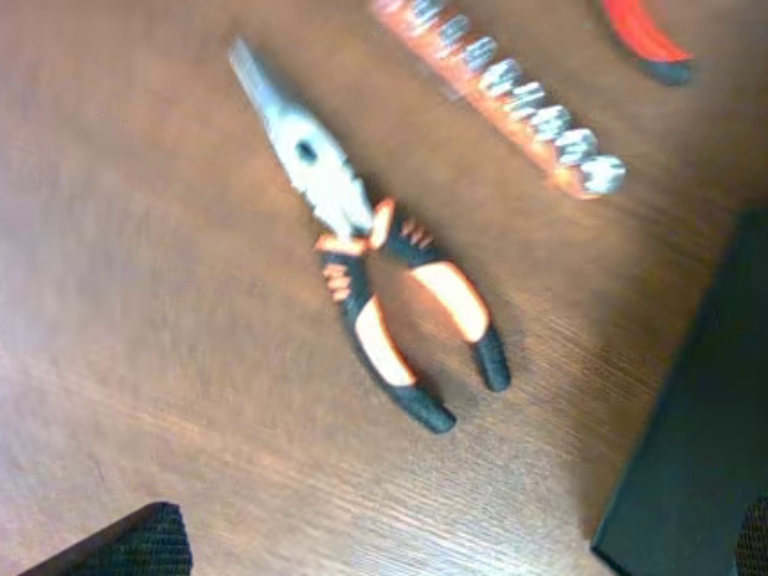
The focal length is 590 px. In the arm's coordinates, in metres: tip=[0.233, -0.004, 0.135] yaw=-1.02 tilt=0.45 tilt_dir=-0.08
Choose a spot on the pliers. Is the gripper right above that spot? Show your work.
Pliers: at (355, 278)
Going straight down, the gripper lands at: (365, 374)
Gap right in the image ≈ -0.005 m
Gap up in the image ≈ 0.038 m
Image right, in the arm's axes = (cos(yaw), sin(yaw)) = (cos(-1.02), sin(-1.02)) = (0.523, -0.852)
Image up, in the arm's axes = (-sin(yaw), cos(yaw)) = (0.852, 0.523)
Move = gap right · image right + gap up · image up = -0.005 · (0.523, -0.852) + 0.038 · (0.852, 0.523) = (0.030, 0.024) m
New position = tip + move = (0.233, -0.004) + (0.030, 0.024) = (0.263, 0.020) m
Distance to move = √(0.030² + 0.024²) = 0.038 m
Lined up (within 0.02 m)? 0.038 ≥ 0.02, so no
